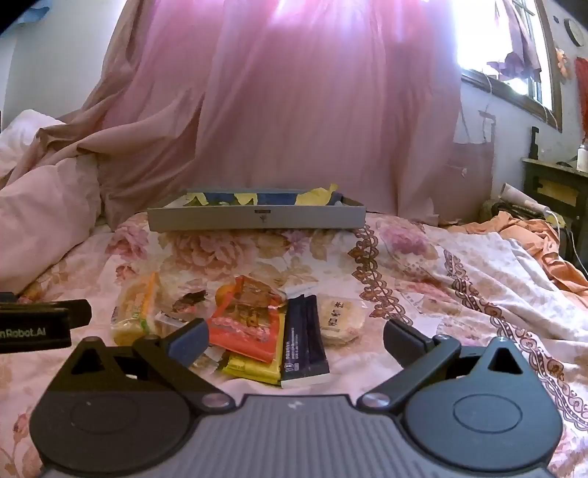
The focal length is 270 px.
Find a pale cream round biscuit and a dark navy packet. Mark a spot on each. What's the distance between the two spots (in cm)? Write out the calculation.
Pale cream round biscuit: pixel (339, 318), depth ≈ 30.4 cm
Dark navy packet: pixel (303, 339), depth ≈ 26.8 cm
Gap in the image plane ≈ 4.5 cm
Depth gap = 30.4 - 26.8 = 3.6 cm
Distance = √(gap in the image plane² + depth gap²) = √(4.5² + 3.6²) = 5.8 cm
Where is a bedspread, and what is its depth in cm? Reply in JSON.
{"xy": [422, 279], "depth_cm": 42.0}
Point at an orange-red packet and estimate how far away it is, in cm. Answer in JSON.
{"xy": [248, 320], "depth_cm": 27.6}
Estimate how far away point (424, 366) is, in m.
0.068
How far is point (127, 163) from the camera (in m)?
0.494
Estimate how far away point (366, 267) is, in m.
0.446
